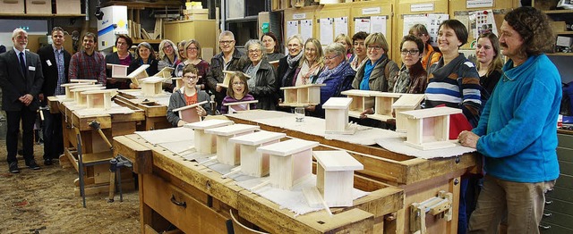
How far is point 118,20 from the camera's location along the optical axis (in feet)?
30.1

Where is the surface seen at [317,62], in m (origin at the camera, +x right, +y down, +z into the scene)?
(0.29, -0.52, 5.01)

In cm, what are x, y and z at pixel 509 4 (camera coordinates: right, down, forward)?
(183, -92, 430)

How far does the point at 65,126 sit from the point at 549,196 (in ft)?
16.7

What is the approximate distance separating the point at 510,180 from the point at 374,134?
2.24 ft

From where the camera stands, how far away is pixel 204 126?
98.9 inches

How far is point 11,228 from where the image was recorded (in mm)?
4250

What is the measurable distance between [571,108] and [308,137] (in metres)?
2.38

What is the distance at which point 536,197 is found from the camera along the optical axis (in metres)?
2.47

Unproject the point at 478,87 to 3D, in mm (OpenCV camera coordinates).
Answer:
(1076, -163, 2953)

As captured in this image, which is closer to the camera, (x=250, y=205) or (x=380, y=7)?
(x=250, y=205)

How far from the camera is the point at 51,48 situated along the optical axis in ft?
22.2

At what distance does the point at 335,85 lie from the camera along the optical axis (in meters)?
4.64

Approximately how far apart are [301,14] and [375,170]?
4784mm

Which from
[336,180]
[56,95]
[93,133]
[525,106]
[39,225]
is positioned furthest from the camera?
[56,95]

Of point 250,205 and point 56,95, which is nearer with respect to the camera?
point 250,205

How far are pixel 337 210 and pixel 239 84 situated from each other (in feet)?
10.1

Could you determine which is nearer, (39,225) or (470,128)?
(470,128)

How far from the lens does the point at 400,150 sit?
2.32 m

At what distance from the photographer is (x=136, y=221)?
437 cm

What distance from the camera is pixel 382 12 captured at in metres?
5.49

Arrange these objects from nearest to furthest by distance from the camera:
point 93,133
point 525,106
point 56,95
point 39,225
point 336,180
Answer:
point 336,180 → point 525,106 → point 39,225 → point 93,133 → point 56,95

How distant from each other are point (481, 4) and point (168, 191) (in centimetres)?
318
